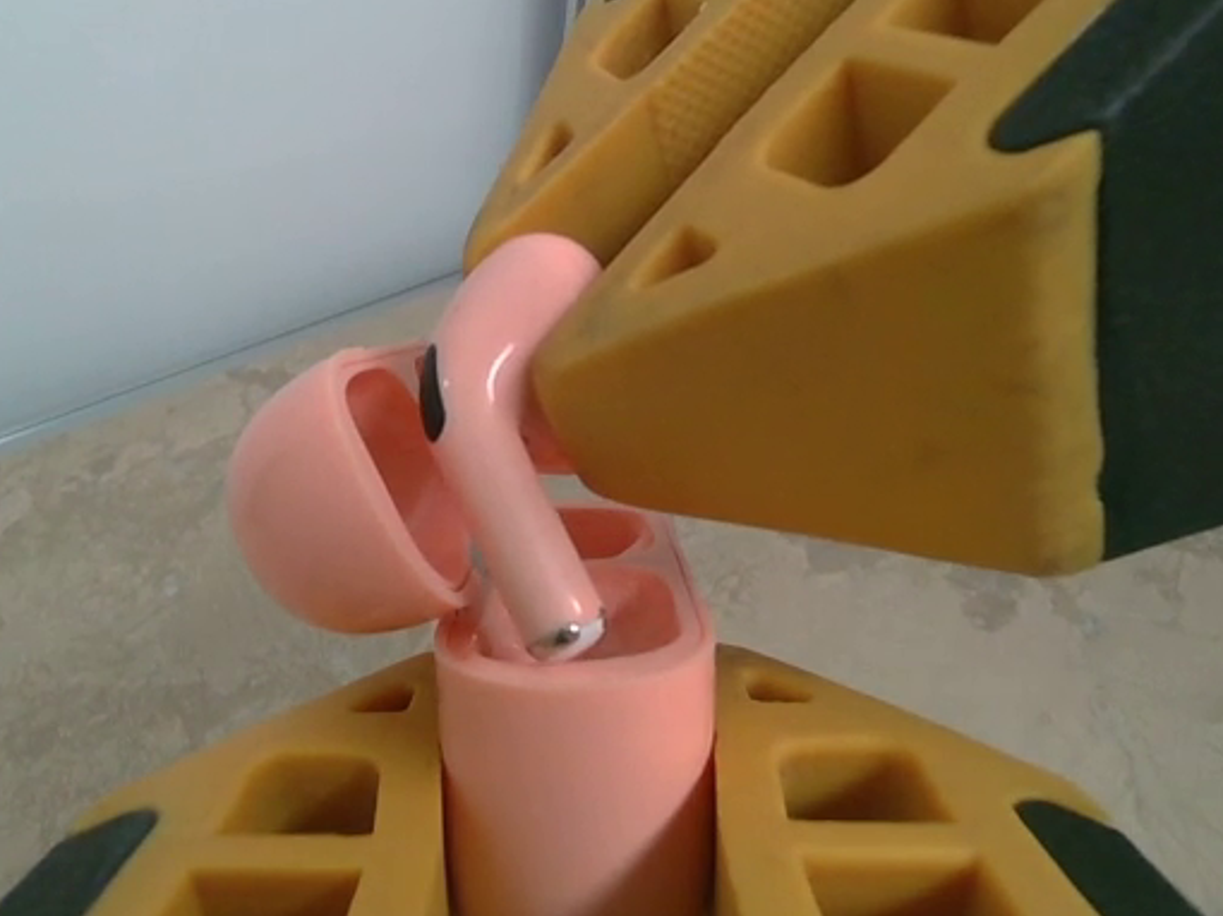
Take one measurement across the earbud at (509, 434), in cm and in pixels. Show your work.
Physical span ≈ 2.9 cm
Endpoints: (506, 246), (514, 627)
Apparent span = √((514 − 506)² + (627 − 246)²) = 381 px
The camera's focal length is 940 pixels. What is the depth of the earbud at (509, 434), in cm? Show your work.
Distance from the camera = focal length × physical span ÷ apparent span = 940 × 2.9 ÷ 381 = 7.2 cm
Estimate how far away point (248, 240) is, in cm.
72.0
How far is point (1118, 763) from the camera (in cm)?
40.6
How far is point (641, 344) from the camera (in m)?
0.063
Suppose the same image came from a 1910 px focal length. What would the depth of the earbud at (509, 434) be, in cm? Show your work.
Distance from the camera = focal length × physical span ÷ apparent span = 1910 × 2.9 ÷ 381 = 14.5 cm
